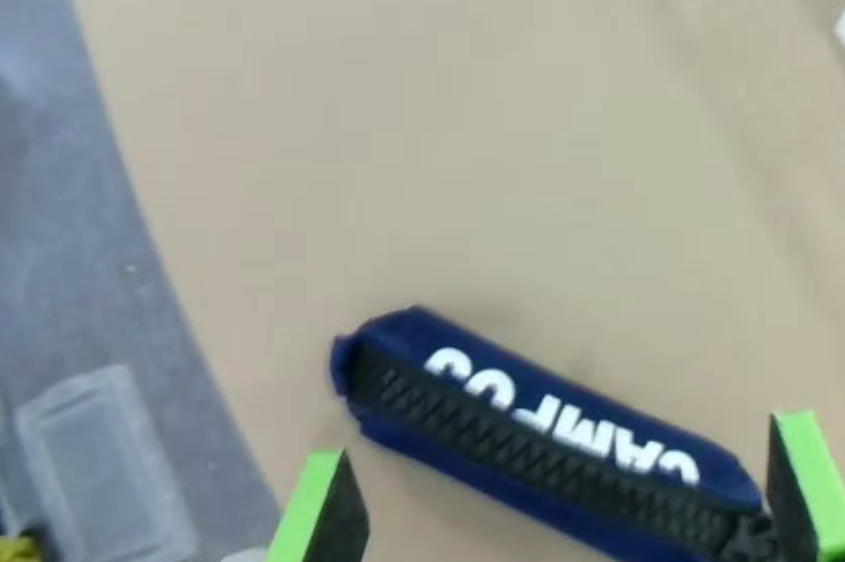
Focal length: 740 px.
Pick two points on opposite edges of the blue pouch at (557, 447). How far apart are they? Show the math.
Physical span ~ 7.4 cm
Endpoints: (526, 514), (585, 388)
Span in pixels = sqrt((585 - 526)**2 + (514 - 388)**2) = 139 px
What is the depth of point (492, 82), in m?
0.414
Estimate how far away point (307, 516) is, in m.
0.124
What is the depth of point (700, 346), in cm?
39.6
